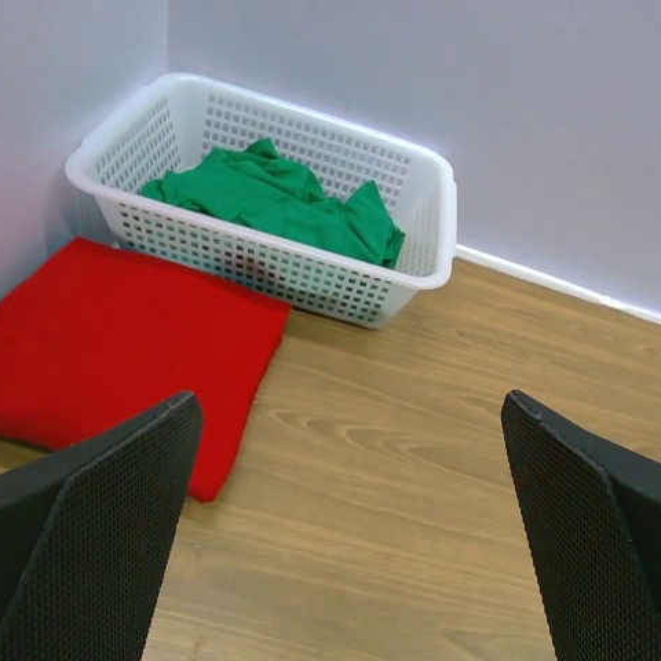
depth from camera, the red t-shirt at <99, 344> vs the green t-shirt at <278, 200>: closer
The red t-shirt at <99, 344>, when compared with the white basket at <426, 262> in the photo, sits on the left.
In this photo, the way the white basket at <426, 262> must go, left or right, to reach the green t-shirt at <278, 200> is left.
The red t-shirt at <99, 344> is the target; the vertical direction the green t-shirt at <278, 200> needs to travel in the image is down.
